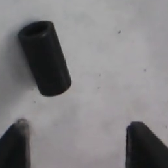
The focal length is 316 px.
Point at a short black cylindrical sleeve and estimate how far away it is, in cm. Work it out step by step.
Position in the image: (45, 58)
Edges: (32, 23), (58, 95)
Apparent span = √((58 − 32)² + (95 − 23)²) = 77 px
Real span ≈ 3.7 cm
Distance = focal length × real span / apparent span = 316 × 3.7 / 77 = 15.2 cm
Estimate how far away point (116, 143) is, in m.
0.225
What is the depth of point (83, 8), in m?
0.169
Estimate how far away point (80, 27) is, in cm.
17.3
